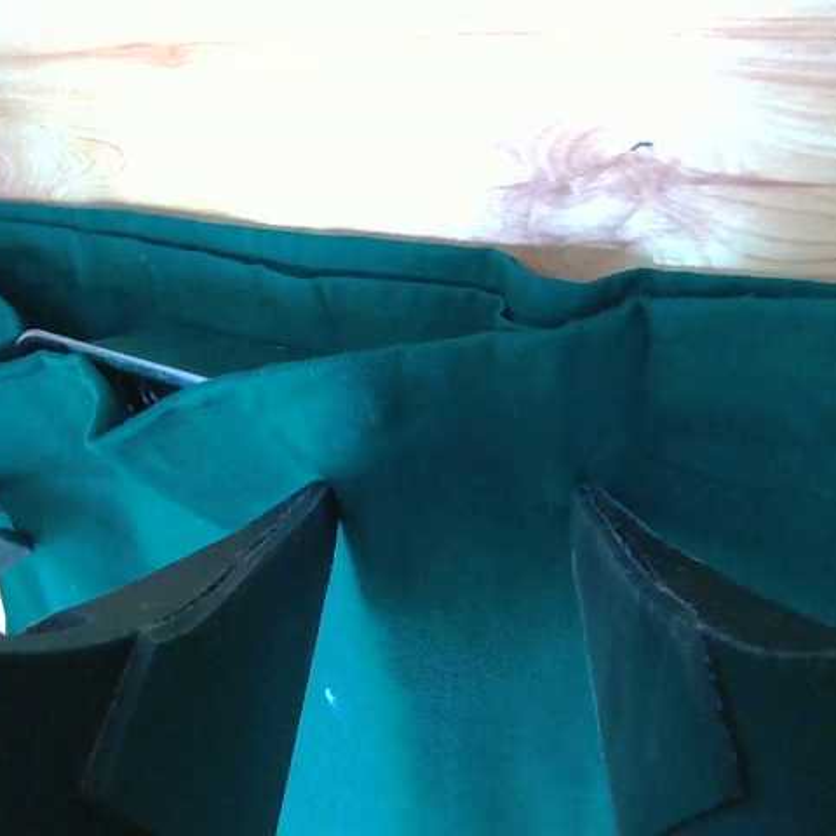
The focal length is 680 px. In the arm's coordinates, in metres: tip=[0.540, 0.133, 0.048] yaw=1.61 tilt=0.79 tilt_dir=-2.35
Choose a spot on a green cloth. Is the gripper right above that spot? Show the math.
Green cloth: at (831, 443)
Where the gripper would land: (451, 502)
Error right in the image ≈ 0.070 m
Error up in the image ≈ 0.023 m
Image right, in the arm's axes = (cos(yaw), sin(yaw)) = (cos(1.61), sin(1.61)) = (-0.039, 0.999)
Image up, in the arm's axes = (-sin(yaw), cos(yaw)) = (-0.999, -0.039)
Move = error right * image right + error up * image up = 0.070 * (-0.039, 0.999) + 0.023 * (-0.999, -0.039) = (-0.026, 0.069) m
Goal = tip + move = (0.540, 0.133) + (-0.026, 0.069) = (0.514, 0.202) m
Distance to move = sqrt((-0.026)^2 + 0.069^2) = 0.074 m
Lined up (within 0.02 m)? 0.074 >= 0.02, so no
